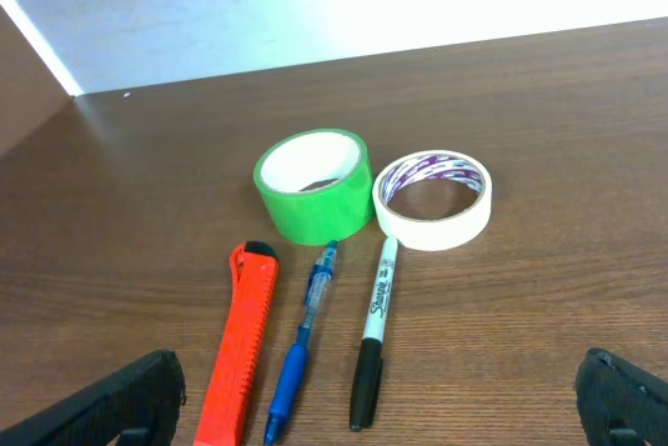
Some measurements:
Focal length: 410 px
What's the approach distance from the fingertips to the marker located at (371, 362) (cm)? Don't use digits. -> Ten centimetres
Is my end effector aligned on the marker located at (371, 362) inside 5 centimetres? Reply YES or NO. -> NO
